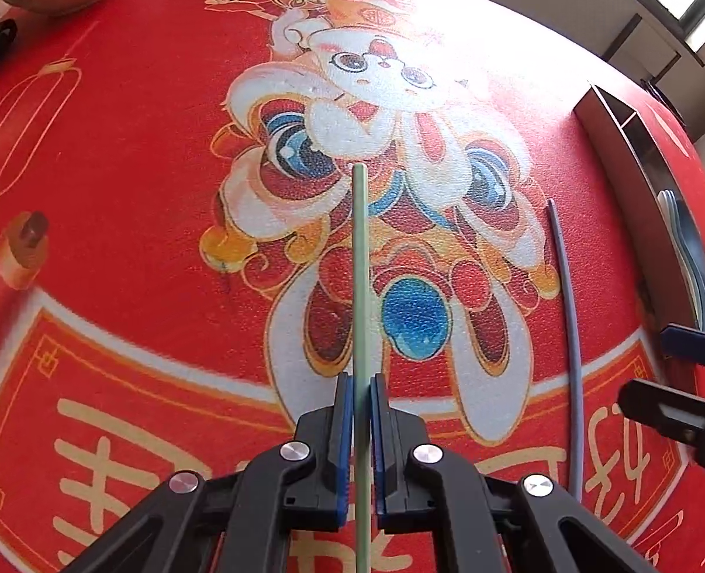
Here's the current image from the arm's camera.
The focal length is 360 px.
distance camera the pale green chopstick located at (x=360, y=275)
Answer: 140 mm or so.
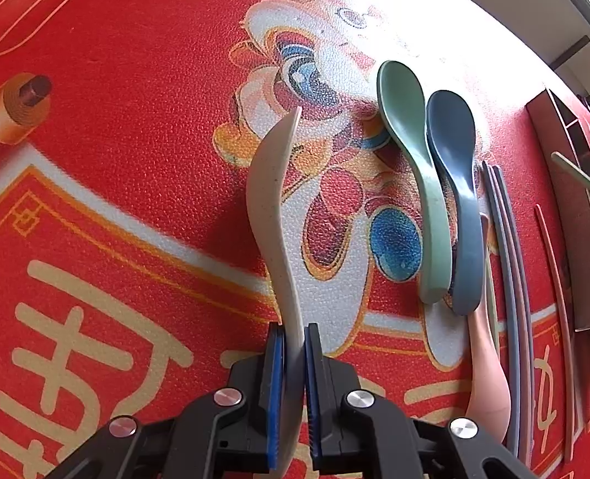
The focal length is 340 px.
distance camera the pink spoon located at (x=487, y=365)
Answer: 149 mm or so.
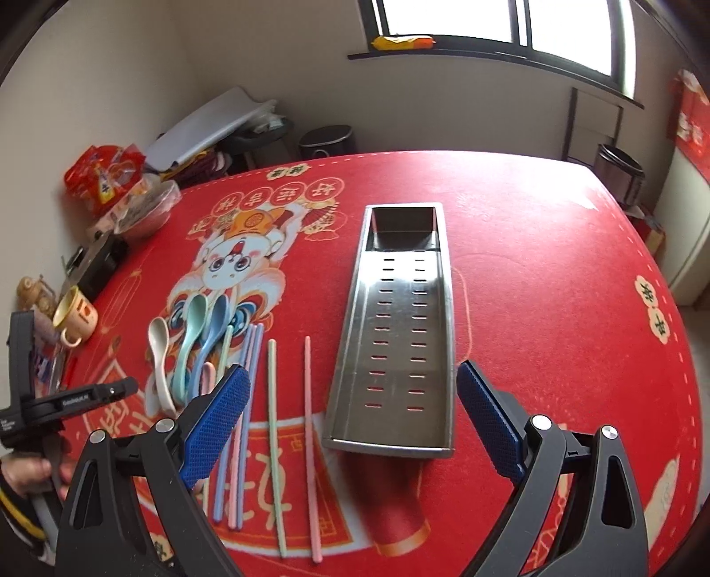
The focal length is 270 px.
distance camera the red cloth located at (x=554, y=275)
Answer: 270 mm or so.
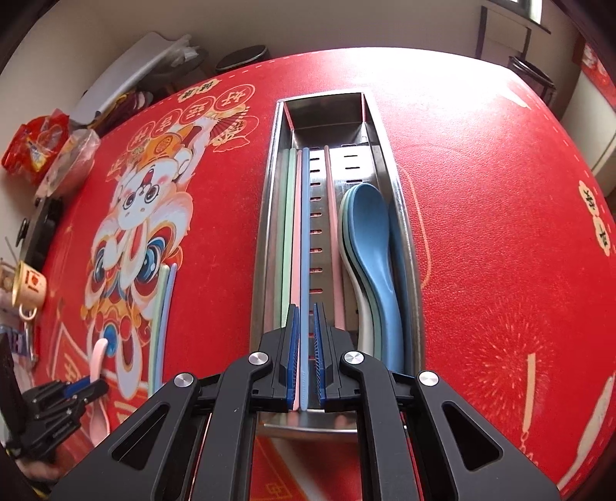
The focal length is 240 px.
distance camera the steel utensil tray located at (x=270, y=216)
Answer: 158 mm or so.
